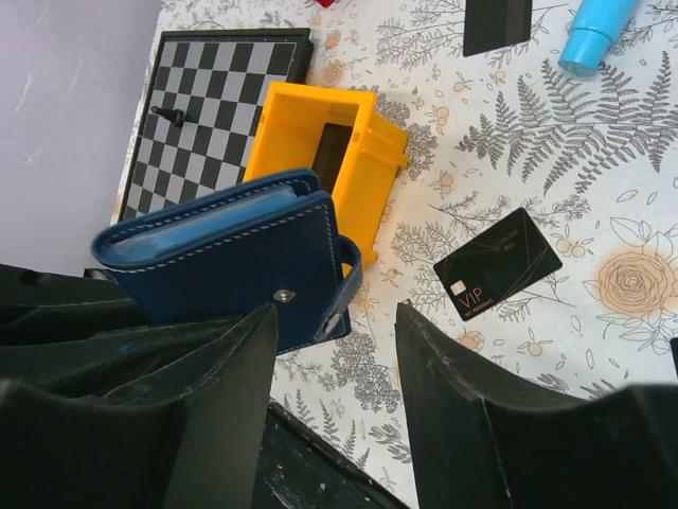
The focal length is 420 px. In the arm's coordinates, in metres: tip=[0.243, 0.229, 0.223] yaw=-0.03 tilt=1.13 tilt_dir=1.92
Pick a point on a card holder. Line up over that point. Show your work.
Card holder: at (241, 248)
Spot straight below the gripper: (507, 314)
Gap right in the picture ≈ -0.016 m
Gap up in the picture ≈ 0.021 m
Picture right, in the arm's axes = (cos(yaw), sin(yaw)) = (cos(-0.03), sin(-0.03)) = (1.000, -0.030)
Picture up, in the arm's axes = (-sin(yaw), cos(yaw)) = (0.030, 1.000)
Move = gap right × picture right + gap up × picture up = -0.016 × (1.000, -0.030) + 0.021 × (0.030, 1.000) = (-0.015, 0.021) m
New position = tip + move = (0.243, 0.229) + (-0.015, 0.021) = (0.228, 0.250) m
Length of the move = √((-0.015)² + 0.021²) = 0.026 m
Lined up before the move (within 0.02 m)? 0.026 ≥ 0.02, so no
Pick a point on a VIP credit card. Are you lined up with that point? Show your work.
VIP credit card: at (510, 257)
Spot straight below the gripper: (507, 314)
Gap right in the picture ≈ 0.005 m
Gap up in the picture ≈ 0.042 m
Picture right, in the arm's axes = (cos(yaw), sin(yaw)) = (cos(-0.03), sin(-0.03)) = (1.000, -0.030)
Picture up, in the arm's axes = (-sin(yaw), cos(yaw)) = (0.030, 1.000)
Move = gap right × picture right + gap up × picture up = 0.005 × (1.000, -0.030) + 0.042 × (0.030, 1.000) = (0.006, 0.042) m
New position = tip + move = (0.243, 0.229) + (0.006, 0.042) = (0.249, 0.271) m
Length of the move = √(0.006² + 0.042²) = 0.042 m
Lined up (within 0.02 m)? 0.042 ≥ 0.02, so no
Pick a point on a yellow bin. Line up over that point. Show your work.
Yellow bin: at (298, 111)
Spot straight below the gripper: (507, 314)
Gap right in the picture ≈ -0.166 m
Gap up in the picture ≈ 0.188 m
Picture right, in the arm's axes = (cos(yaw), sin(yaw)) = (cos(-0.03), sin(-0.03)) = (1.000, -0.030)
Picture up, in the arm's axes = (-sin(yaw), cos(yaw)) = (0.030, 1.000)
Move = gap right × picture right + gap up × picture up = -0.166 × (1.000, -0.030) + 0.188 × (0.030, 1.000) = (-0.160, 0.193) m
New position = tip + move = (0.243, 0.229) + (-0.160, 0.193) = (0.083, 0.422) m
Length of the move = √((-0.160)² + 0.193²) = 0.251 m
Lined up before the move (within 0.02 m)? 0.251 ≥ 0.02, so no
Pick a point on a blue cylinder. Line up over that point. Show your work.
Blue cylinder: at (599, 23)
Spot straight below the gripper: (507, 314)
Gap right in the picture ≈ 0.077 m
Gap up in the picture ≈ 0.183 m
Picture right, in the arm's axes = (cos(yaw), sin(yaw)) = (cos(-0.03), sin(-0.03)) = (1.000, -0.030)
Picture up, in the arm's axes = (-sin(yaw), cos(yaw)) = (0.030, 1.000)
Move = gap right × picture right + gap up × picture up = 0.077 × (1.000, -0.030) + 0.183 × (0.030, 1.000) = (0.082, 0.181) m
New position = tip + move = (0.243, 0.229) + (0.082, 0.181) = (0.325, 0.410) m
Length of the move = √(0.082² + 0.181²) = 0.199 m
Lined up before the move (within 0.02 m)? 0.199 ≥ 0.02, so no
